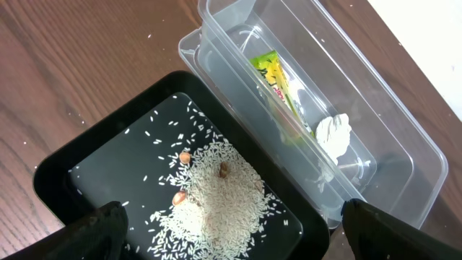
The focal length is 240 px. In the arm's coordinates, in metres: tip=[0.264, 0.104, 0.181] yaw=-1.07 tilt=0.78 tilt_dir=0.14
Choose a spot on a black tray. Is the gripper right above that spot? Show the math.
Black tray: at (108, 157)
Where the gripper would land: (177, 201)
Offset right in the image ≈ -0.079 m
Offset up in the image ≈ 0.047 m
Image right, in the arm's axes = (cos(yaw), sin(yaw)) = (cos(-1.07), sin(-1.07)) = (0.480, -0.877)
Image up, in the arm's axes = (-sin(yaw), cos(yaw)) = (0.877, 0.480)
Move = offset right × image right + offset up × image up = -0.079 × (0.480, -0.877) + 0.047 × (0.877, 0.480) = (0.003, 0.092) m
Goal = tip + move = (0.264, 0.104) + (0.003, 0.092) = (0.267, 0.196) m
Length of the move = √(0.003² + 0.092²) = 0.092 m
Lined up (within 0.02 m)? 0.092 ≥ 0.02, so no
